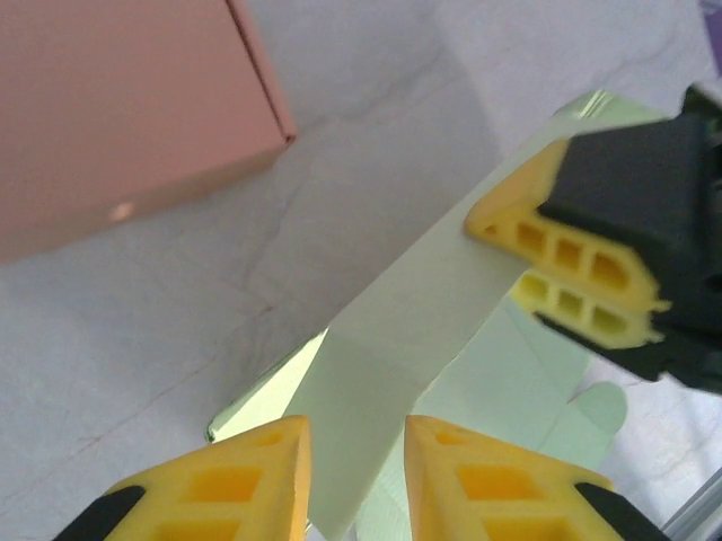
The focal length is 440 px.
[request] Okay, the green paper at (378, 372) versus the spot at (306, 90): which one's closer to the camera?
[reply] Looks like the green paper at (378, 372).
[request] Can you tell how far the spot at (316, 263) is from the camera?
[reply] 24.4 centimeters, roughly.
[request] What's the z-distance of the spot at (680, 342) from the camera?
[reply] About 10.9 centimeters from the camera.
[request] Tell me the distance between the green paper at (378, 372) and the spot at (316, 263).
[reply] About 13.2 centimeters, straight-line.
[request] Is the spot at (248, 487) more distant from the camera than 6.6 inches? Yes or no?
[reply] No
